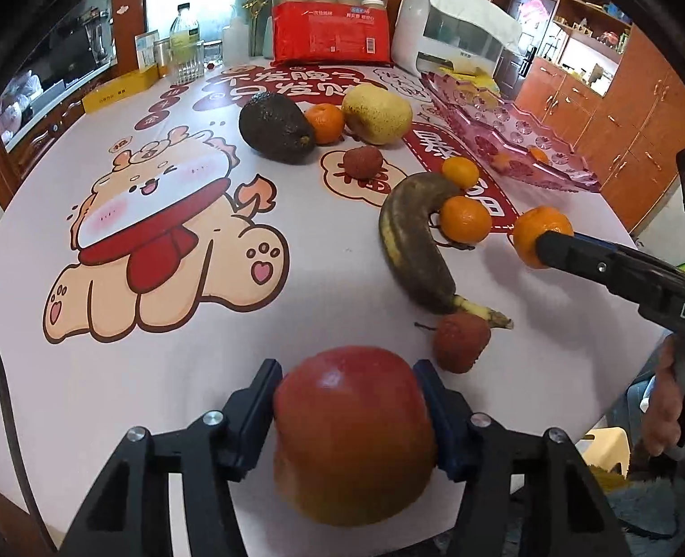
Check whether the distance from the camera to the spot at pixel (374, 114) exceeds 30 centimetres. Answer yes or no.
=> No
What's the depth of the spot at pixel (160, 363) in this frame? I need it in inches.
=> About 4.8 inches
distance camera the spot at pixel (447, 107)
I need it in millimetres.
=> About 228 millimetres
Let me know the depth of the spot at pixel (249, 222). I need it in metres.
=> About 0.184 metres
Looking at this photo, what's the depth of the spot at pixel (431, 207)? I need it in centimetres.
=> About 18.7 centimetres
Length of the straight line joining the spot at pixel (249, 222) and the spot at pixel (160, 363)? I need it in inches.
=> About 4.3 inches
